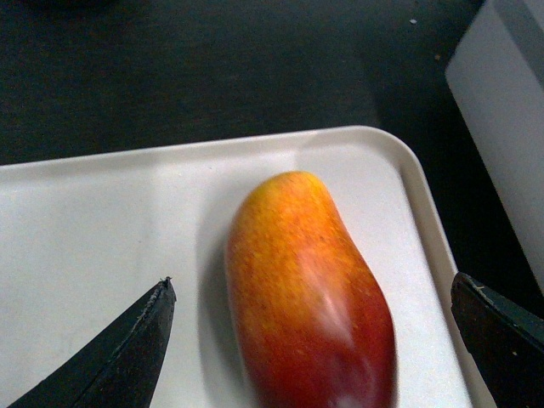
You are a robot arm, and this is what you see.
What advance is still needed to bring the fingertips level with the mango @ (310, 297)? About 0.4 in.
